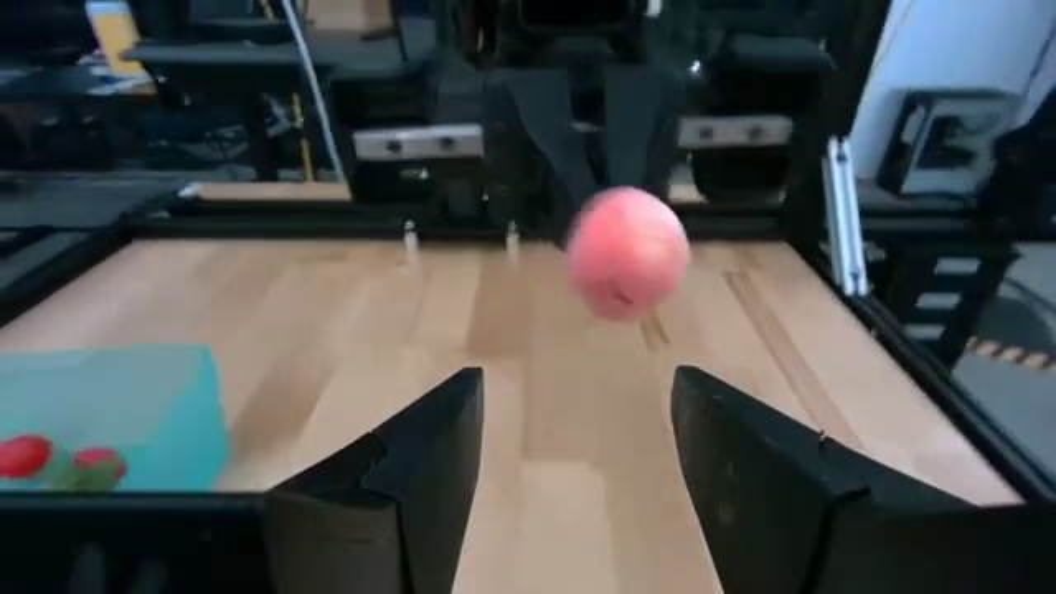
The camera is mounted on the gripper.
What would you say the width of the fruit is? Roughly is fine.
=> 3 cm
